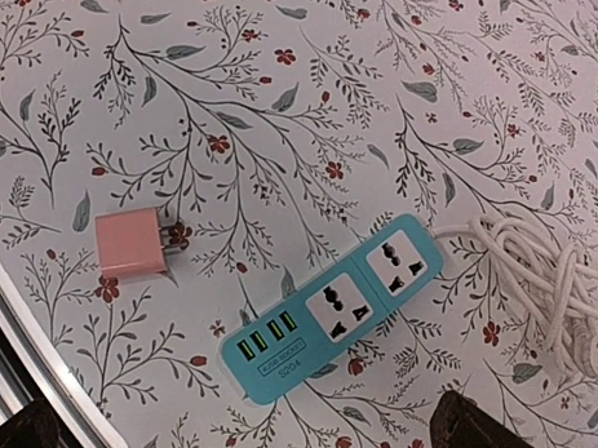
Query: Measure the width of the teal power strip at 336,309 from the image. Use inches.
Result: 1.9 inches
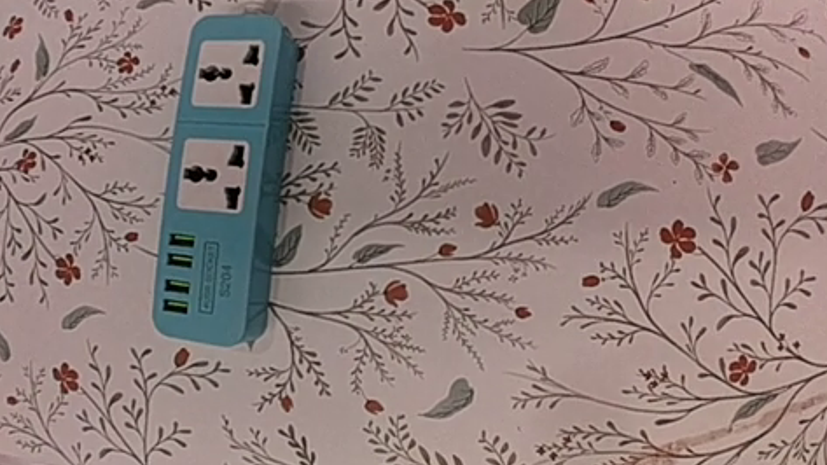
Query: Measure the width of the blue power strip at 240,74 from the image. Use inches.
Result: 2.1 inches
